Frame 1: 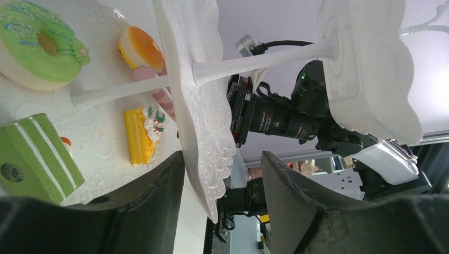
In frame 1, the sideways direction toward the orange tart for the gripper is left.
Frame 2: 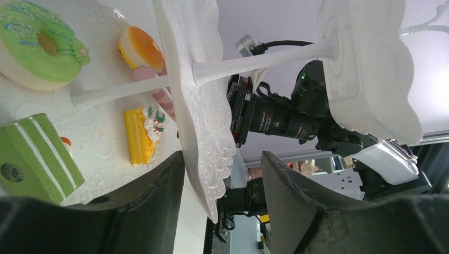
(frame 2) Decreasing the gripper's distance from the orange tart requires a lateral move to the left.
